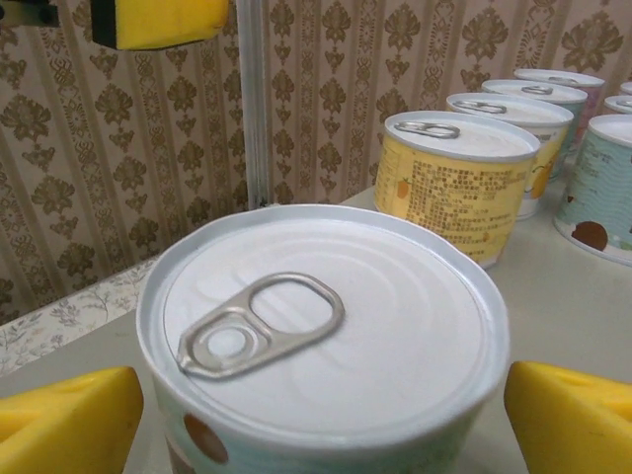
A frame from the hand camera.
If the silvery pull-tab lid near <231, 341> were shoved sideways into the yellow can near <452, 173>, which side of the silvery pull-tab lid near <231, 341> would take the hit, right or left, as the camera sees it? Right.
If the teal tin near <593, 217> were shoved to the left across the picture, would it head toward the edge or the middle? The middle.
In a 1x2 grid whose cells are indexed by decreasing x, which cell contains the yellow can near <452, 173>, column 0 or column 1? Column 0.
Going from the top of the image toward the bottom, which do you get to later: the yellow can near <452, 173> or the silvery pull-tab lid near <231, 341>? The silvery pull-tab lid.
